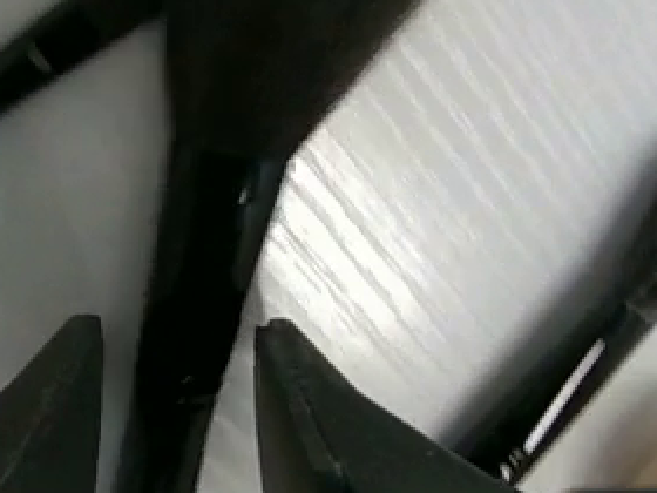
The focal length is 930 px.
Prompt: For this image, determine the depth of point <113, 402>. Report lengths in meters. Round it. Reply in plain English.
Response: The distance between the camera and point <113, 402> comes out to 0.16 m.

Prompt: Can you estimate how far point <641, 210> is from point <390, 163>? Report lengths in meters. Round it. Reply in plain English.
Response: The straight-line distance between point <390, 163> and point <641, 210> is 0.05 m.

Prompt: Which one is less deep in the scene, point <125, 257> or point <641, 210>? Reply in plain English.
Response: Of the two, point <125, 257> and point <641, 210>, the one nearest the camera is point <125, 257>.

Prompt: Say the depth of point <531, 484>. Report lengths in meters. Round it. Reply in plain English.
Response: Measured from the camera, point <531, 484> is 0.18 m away.

